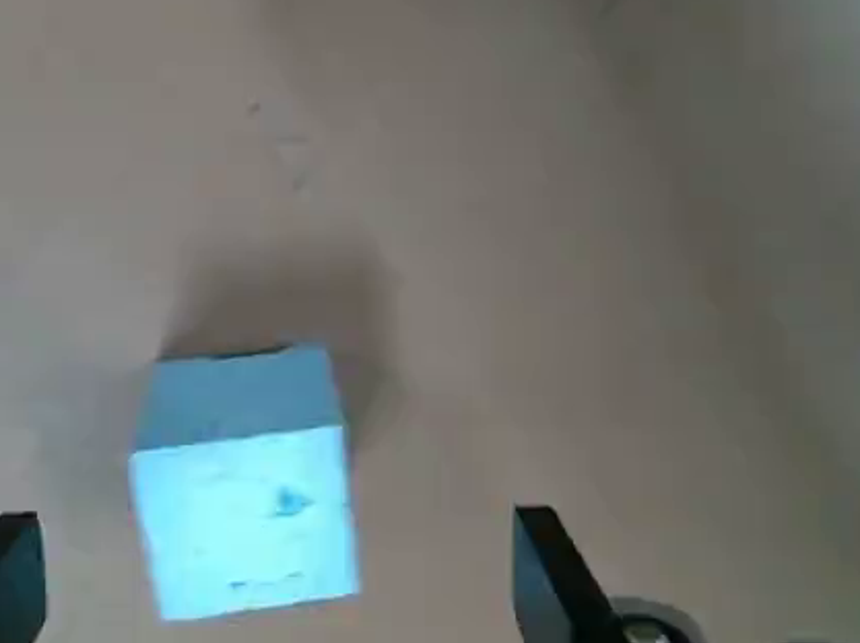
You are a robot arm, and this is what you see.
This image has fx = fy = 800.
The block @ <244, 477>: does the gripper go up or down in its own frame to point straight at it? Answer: Down.
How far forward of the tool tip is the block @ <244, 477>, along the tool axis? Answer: 7.6 centimetres.
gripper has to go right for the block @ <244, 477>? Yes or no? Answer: No.
